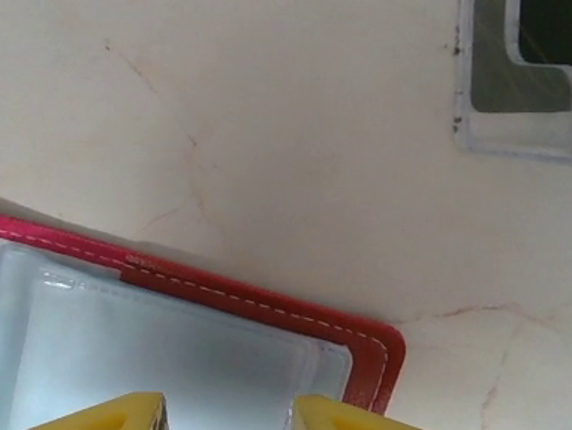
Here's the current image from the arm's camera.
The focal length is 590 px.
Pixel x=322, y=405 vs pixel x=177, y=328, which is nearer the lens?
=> pixel x=322, y=405
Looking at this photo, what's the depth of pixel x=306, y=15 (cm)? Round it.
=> around 11 cm
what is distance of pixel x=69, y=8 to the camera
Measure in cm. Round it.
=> around 11 cm
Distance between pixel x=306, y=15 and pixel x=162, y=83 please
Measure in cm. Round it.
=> around 3 cm
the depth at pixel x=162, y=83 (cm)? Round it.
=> around 11 cm
